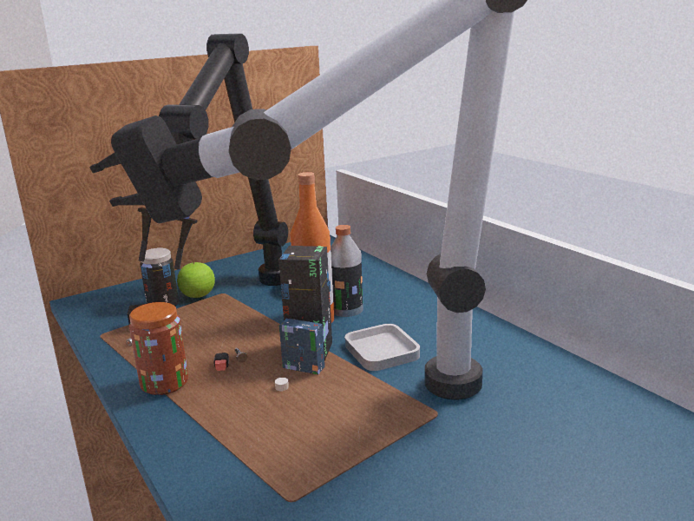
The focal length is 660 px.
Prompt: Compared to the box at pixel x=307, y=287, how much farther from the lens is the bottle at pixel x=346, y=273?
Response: 0.18 metres

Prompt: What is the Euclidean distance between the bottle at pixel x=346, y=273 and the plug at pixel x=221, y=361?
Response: 0.31 metres

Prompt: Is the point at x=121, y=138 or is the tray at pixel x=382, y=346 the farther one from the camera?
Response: The tray at pixel x=382, y=346

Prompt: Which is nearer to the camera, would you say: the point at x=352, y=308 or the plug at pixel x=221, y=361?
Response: The plug at pixel x=221, y=361

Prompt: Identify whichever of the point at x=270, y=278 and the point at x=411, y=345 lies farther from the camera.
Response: The point at x=270, y=278

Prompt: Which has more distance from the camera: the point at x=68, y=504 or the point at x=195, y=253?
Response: The point at x=68, y=504

